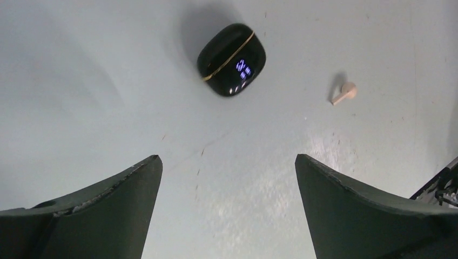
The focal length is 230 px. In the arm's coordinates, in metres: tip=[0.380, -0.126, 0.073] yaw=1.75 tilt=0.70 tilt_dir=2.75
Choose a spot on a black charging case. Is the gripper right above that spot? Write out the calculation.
Black charging case: pixel (231, 59)
Spot straight below the gripper: (200, 134)
Error right in the picture ≈ 0.016 m
Error up in the picture ≈ 0.061 m
Picture right, in the arm's axes = (cos(yaw), sin(yaw)) = (cos(1.75), sin(1.75)) = (-0.178, 0.984)
Picture up, in the arm's axes = (-sin(yaw), cos(yaw)) = (-0.984, -0.178)
Move = error right × picture right + error up × picture up = 0.016 × (-0.178, 0.984) + 0.061 × (-0.984, -0.178) = (-0.063, 0.005) m
New position = tip + move = (0.380, -0.126) + (-0.063, 0.005) = (0.317, -0.121) m
Distance to move = √((-0.063)² + 0.005²) = 0.063 m
Lined up (within 0.02 m)? 0.063 ≥ 0.02, so no
